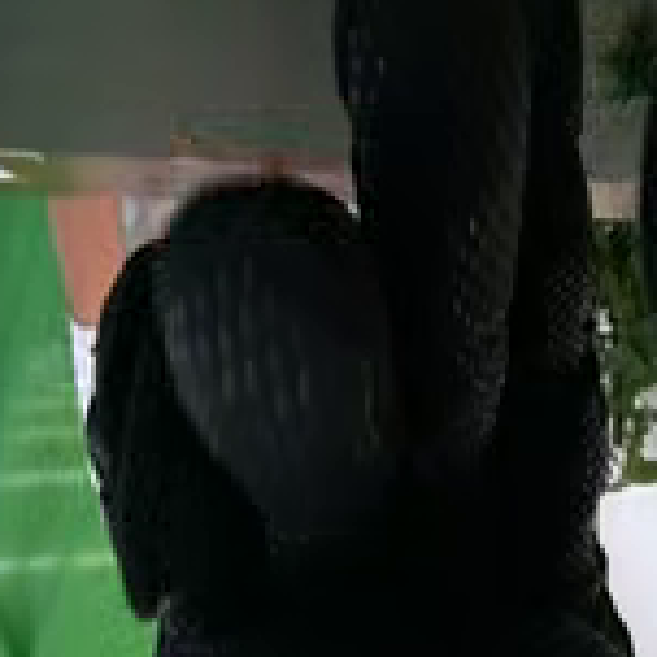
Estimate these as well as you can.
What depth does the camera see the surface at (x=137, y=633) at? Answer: Estimated at 128.8 cm.
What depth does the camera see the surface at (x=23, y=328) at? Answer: Estimated at 122.3 cm.
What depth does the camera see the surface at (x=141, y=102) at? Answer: Estimated at 22.3 cm.
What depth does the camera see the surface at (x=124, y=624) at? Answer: Estimated at 128.2 cm.
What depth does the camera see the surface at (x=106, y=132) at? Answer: Estimated at 26.1 cm.
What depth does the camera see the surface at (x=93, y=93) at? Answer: Estimated at 21.8 cm.
